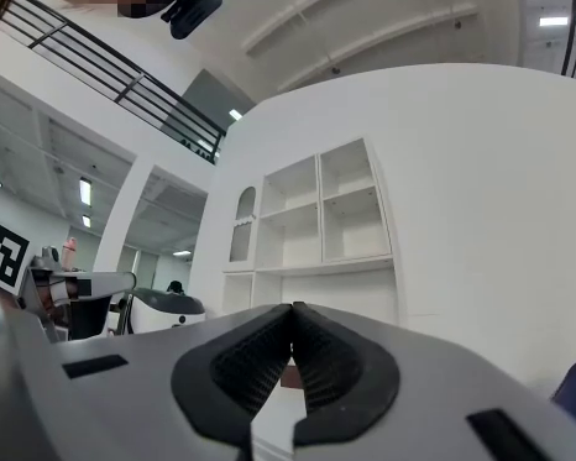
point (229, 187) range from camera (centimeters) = 195.5
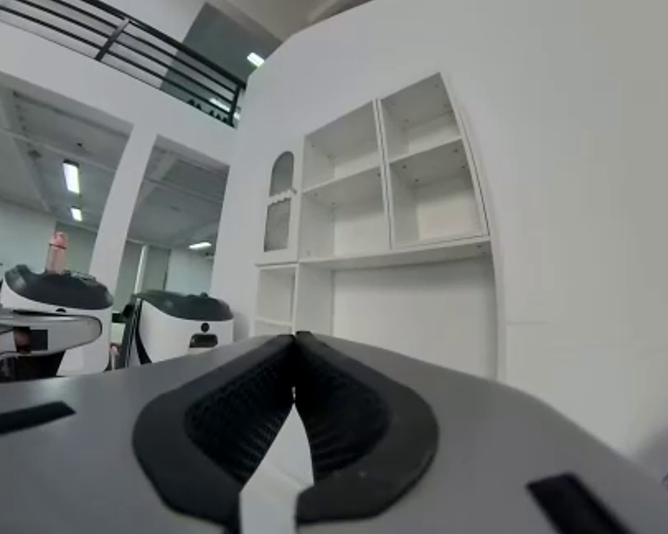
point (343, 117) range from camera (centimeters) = 96.5
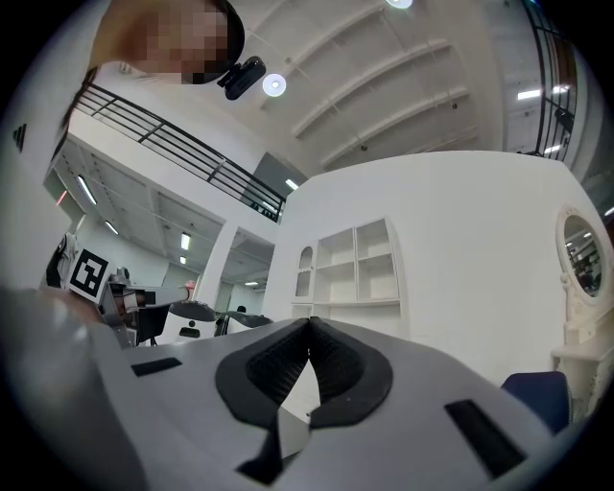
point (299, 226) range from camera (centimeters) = 227.3
